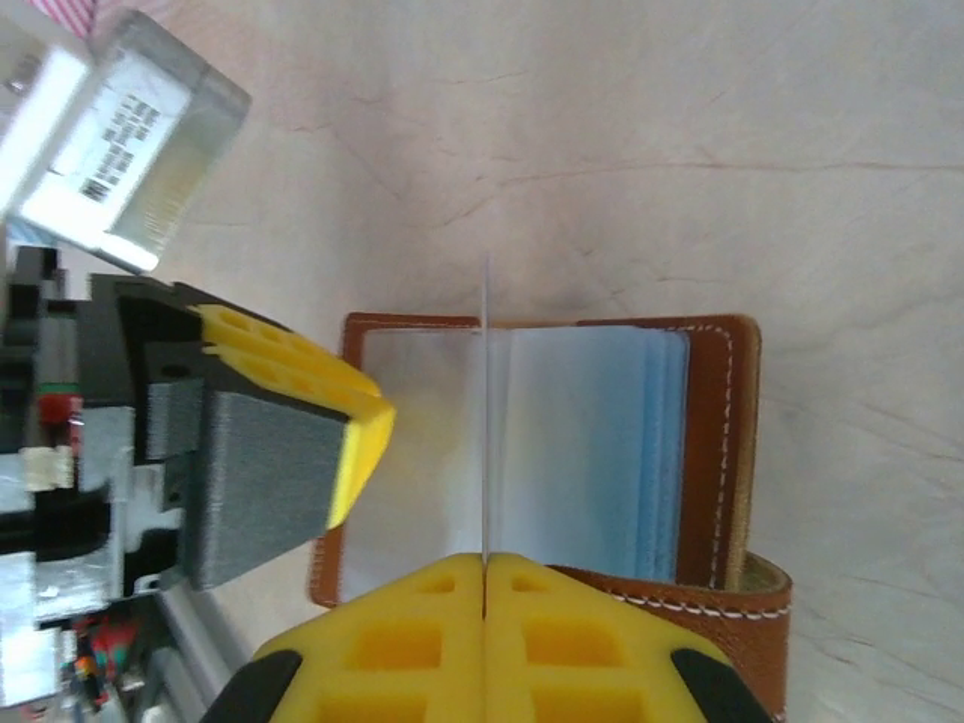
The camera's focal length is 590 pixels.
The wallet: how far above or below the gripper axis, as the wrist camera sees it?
down: 12 mm
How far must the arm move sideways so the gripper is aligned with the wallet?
right: 47 mm
